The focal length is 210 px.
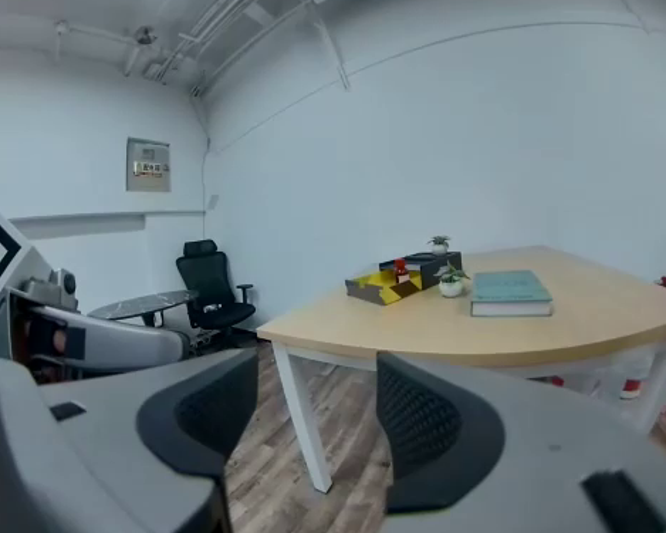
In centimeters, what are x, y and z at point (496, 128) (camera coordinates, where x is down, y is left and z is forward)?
(-76.4, -96.3, 93.5)

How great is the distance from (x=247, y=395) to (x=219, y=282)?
7.591 ft

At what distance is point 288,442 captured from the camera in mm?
931

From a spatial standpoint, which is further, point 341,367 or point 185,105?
point 185,105

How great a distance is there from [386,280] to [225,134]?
7.691 feet

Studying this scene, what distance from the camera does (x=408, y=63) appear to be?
1.046 m

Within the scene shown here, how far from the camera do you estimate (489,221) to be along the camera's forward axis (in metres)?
1.079

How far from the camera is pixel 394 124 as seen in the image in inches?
47.36

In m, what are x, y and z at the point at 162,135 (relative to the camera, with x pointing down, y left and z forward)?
(-1.400, 1.843, 1.657)

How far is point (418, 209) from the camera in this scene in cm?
126.0

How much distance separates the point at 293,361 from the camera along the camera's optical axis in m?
0.559

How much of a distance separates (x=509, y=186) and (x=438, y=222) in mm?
465

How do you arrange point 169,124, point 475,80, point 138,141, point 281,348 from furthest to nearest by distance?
point 169,124 > point 138,141 > point 475,80 > point 281,348

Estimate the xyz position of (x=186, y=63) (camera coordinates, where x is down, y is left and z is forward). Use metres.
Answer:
(-2.200, 1.566, 1.416)

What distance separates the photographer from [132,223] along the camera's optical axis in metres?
1.548

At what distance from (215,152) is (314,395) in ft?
8.591

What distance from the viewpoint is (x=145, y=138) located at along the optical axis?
150.3 centimetres

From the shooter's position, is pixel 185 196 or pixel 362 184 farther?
pixel 185 196

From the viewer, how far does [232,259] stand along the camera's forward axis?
2204 mm

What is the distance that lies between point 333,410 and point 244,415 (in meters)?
1.338

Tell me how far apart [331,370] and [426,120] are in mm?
1854

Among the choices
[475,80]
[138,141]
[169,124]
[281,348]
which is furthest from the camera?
[169,124]

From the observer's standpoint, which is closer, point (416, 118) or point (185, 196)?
point (416, 118)
